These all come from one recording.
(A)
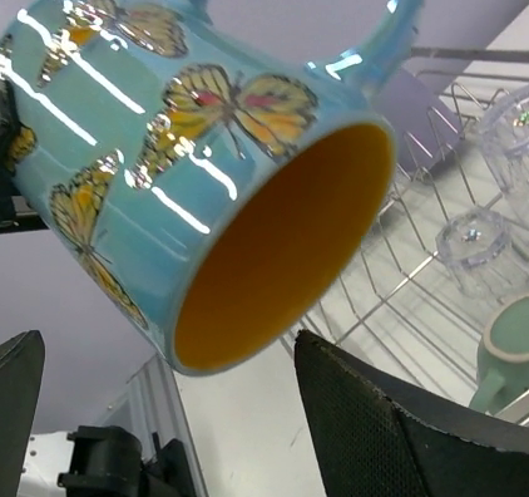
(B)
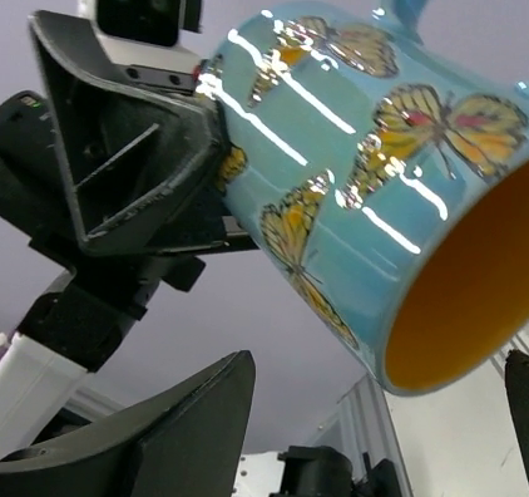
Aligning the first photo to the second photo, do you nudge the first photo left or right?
Right.
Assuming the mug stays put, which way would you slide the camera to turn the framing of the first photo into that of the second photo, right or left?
Left.
